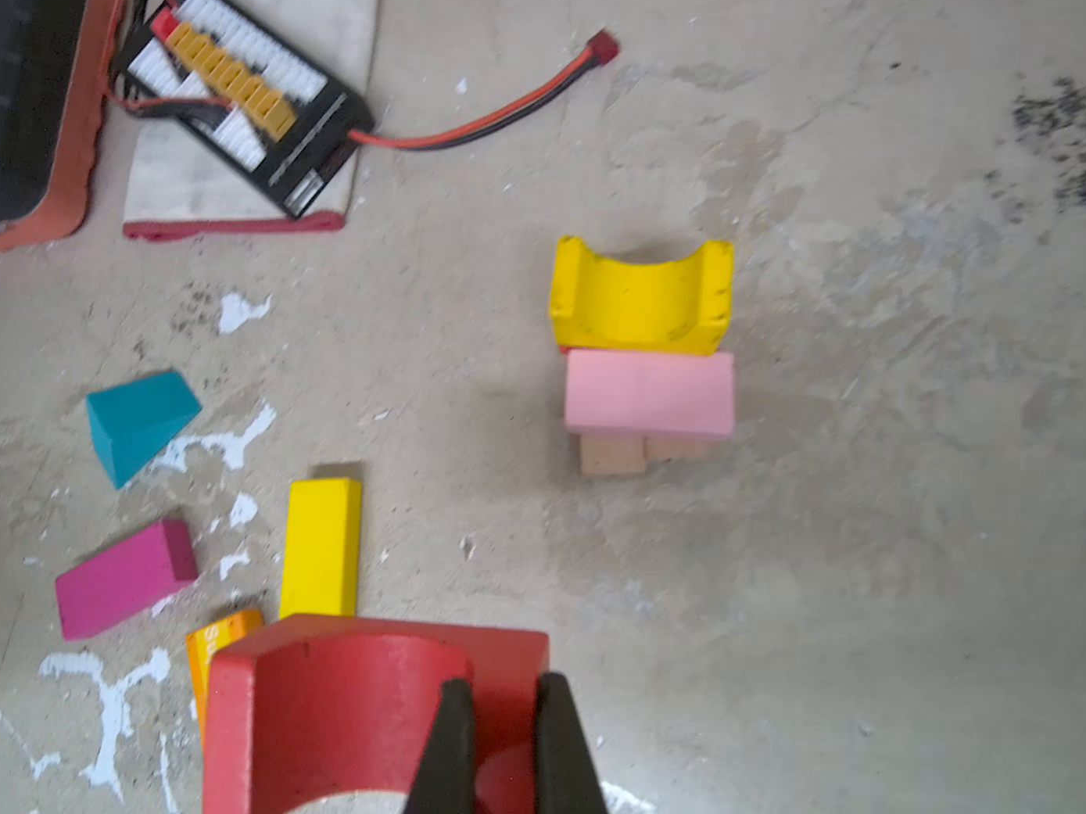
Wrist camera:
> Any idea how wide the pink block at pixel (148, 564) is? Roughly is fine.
roughly 3cm
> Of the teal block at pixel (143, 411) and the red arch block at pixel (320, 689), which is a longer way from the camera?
the teal block
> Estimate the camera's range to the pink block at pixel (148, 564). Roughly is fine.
roughly 24cm
